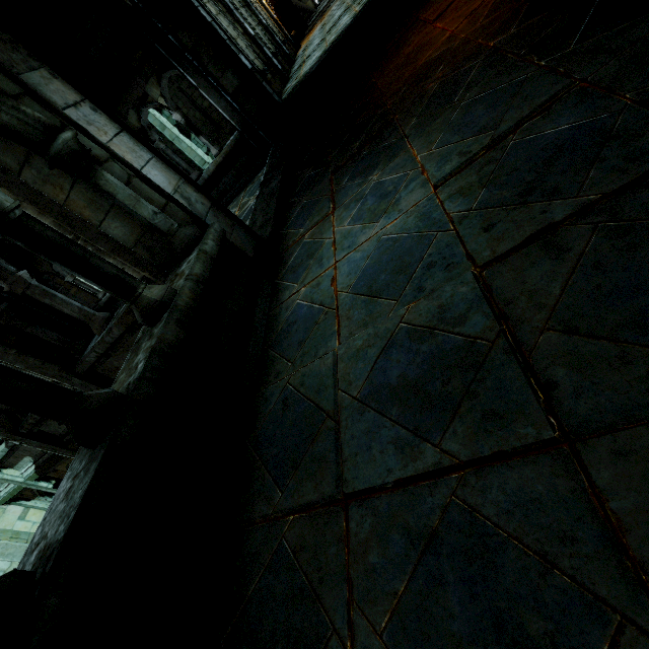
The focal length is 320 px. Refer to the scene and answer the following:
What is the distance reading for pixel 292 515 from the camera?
69.0 inches

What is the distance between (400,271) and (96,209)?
2889 mm

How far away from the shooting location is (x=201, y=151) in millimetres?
18797

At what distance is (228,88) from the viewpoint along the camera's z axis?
7.24m

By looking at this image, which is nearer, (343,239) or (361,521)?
(361,521)

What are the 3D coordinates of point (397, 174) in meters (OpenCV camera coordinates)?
(0.66, -1.37, 2.97)

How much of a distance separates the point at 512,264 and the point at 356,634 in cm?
176

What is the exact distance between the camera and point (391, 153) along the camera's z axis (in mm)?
3344

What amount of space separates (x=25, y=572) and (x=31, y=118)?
2.97 meters

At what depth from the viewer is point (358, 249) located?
2.74m

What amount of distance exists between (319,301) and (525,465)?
6.20 feet

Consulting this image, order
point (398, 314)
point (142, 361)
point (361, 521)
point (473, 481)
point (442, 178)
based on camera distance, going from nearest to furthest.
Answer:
point (473, 481)
point (361, 521)
point (398, 314)
point (142, 361)
point (442, 178)

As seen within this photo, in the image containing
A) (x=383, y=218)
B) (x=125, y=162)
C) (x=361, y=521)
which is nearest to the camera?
(x=361, y=521)

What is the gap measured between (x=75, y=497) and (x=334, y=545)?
52.3 inches

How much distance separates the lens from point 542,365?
1.31 metres

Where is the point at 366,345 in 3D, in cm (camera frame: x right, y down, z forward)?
(26, 13, 200)

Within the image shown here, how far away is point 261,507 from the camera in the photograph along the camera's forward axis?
1.91m

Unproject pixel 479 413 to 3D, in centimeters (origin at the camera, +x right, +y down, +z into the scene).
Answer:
(63, 36, 132)

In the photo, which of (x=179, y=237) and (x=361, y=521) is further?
(x=179, y=237)

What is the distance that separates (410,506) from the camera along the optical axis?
1351 mm

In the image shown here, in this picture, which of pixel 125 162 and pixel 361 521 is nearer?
pixel 361 521

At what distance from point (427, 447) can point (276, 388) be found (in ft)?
4.38

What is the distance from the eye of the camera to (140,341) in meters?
2.64
